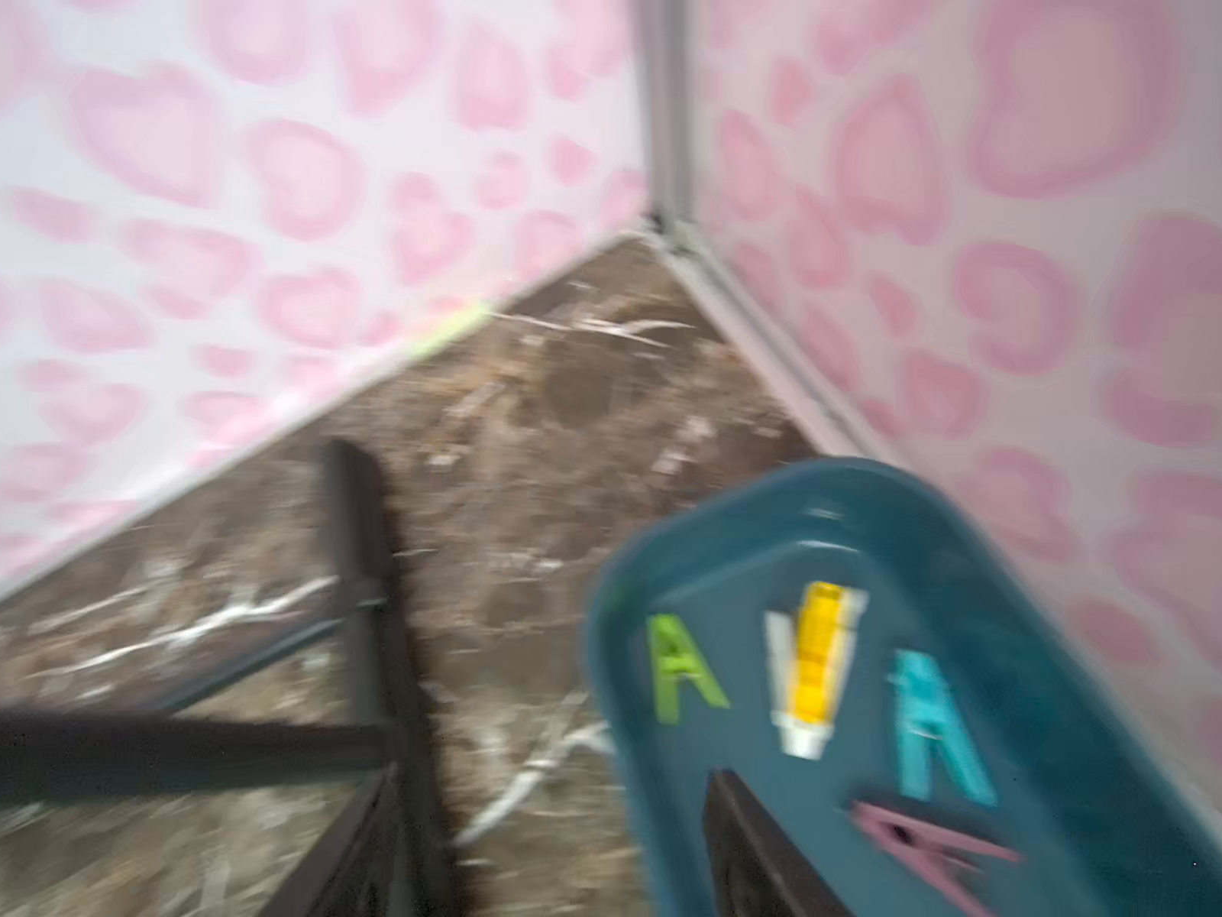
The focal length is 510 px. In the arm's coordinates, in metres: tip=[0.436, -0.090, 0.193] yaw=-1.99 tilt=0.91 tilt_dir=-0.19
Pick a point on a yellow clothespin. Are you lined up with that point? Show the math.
Yellow clothespin: at (817, 659)
Going straight down, the gripper lands at: (653, 724)
Offset right in the image: about 0.077 m
Offset up in the image: about 0.026 m
Image right, in the arm's axes = (cos(yaw), sin(yaw)) = (cos(-1.99), sin(-1.99)) = (-0.407, -0.913)
Image up, in the arm's axes = (-sin(yaw), cos(yaw)) = (0.913, -0.407)
Move = offset right * image right + offset up * image up = 0.077 * (-0.407, -0.913) + 0.026 * (0.913, -0.407) = (-0.008, -0.081) m
Target = tip + move = (0.436, -0.090) + (-0.008, -0.081) = (0.428, -0.171) m
Length of the move = sqrt((-0.008)^2 + (-0.081)^2) = 0.081 m
Lined up (within 0.02 m)? 0.081 >= 0.02, so no
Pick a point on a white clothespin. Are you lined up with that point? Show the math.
White clothespin: at (802, 734)
Going straight down, the gripper lands at: (653, 724)
Offset right in the image: about 0.067 m
Offset up in the image: about -0.003 m
Image right, in the arm's axes = (cos(yaw), sin(yaw)) = (cos(-1.99), sin(-1.99)) = (-0.407, -0.913)
Image up, in the arm's axes = (-sin(yaw), cos(yaw)) = (0.913, -0.407)
Move = offset right * image right + offset up * image up = 0.067 * (-0.407, -0.913) + (-0.003) * (0.913, -0.407) = (-0.030, -0.060) m
Target = tip + move = (0.436, -0.090) + (-0.030, -0.060) = (0.406, -0.150) m
Length of the move = sqrt((-0.030)^2 + (-0.060)^2) = 0.067 m
Lined up (within 0.02 m)? 0.067 >= 0.02, so no
